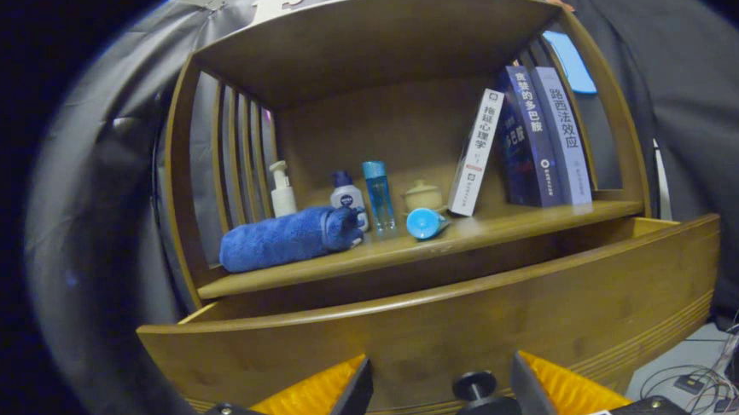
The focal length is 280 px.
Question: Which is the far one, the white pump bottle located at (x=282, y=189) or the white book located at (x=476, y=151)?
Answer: The white pump bottle.

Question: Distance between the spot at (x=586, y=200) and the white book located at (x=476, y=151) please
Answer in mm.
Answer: Roughly 190 millimetres.

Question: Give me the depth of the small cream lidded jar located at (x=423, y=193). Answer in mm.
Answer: Roughly 486 millimetres.

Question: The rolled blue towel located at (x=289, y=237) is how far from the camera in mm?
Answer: Roughly 305 millimetres.

